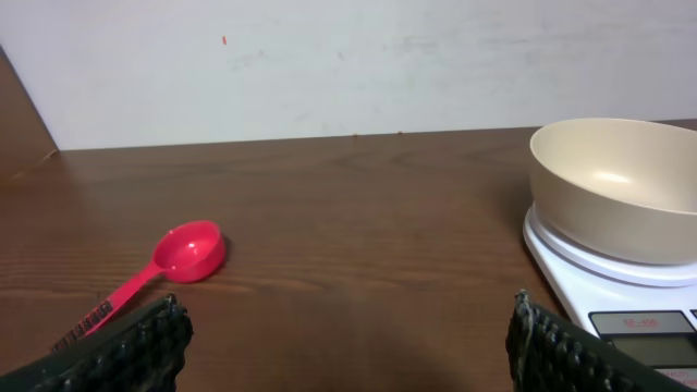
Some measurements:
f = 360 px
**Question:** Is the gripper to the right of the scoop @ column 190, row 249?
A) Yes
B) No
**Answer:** A) Yes

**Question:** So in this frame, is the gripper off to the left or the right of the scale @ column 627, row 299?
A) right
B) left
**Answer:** B) left

